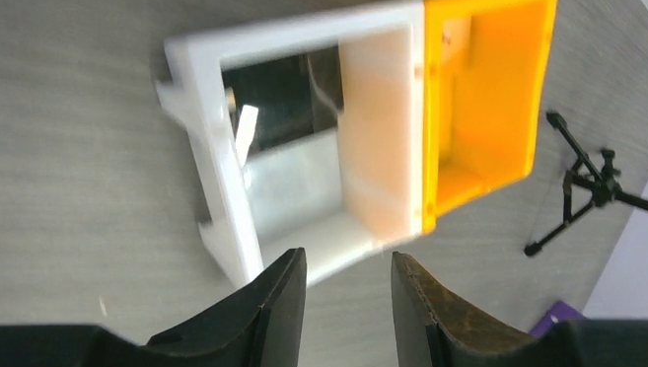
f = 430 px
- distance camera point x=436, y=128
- 24.7 centimeters
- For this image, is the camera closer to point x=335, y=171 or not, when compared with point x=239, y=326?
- no
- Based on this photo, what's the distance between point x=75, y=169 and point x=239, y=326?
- 18.9 centimeters
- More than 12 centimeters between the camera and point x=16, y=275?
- yes
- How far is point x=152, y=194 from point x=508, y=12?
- 26.2 centimeters
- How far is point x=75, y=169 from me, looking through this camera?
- 22.7 centimeters
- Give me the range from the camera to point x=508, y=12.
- 29.0 centimeters
